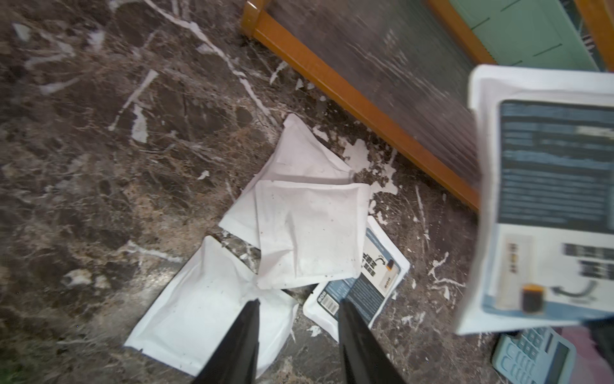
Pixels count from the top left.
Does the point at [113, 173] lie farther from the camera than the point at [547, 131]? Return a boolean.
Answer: true
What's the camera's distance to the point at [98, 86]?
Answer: about 159 mm
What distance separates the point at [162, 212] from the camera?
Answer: about 177 mm
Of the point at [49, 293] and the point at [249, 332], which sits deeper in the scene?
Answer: the point at [49, 293]
